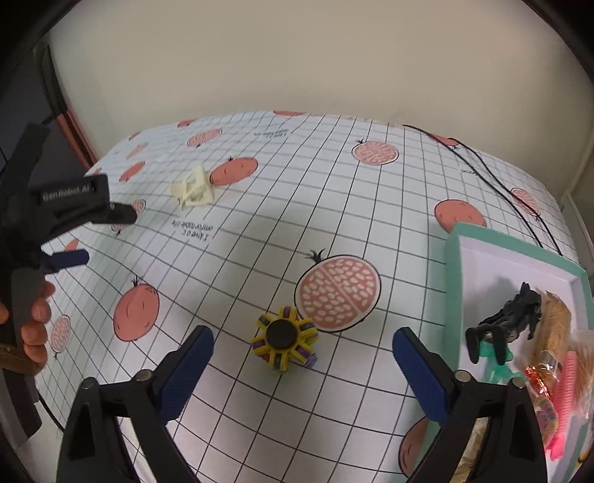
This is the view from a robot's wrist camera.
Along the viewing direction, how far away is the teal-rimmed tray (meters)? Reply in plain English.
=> I'd say 0.143 m.
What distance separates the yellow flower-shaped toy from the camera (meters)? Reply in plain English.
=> Approximately 0.116 m.
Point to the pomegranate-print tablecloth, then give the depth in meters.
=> x=334, y=208, 0.222 m
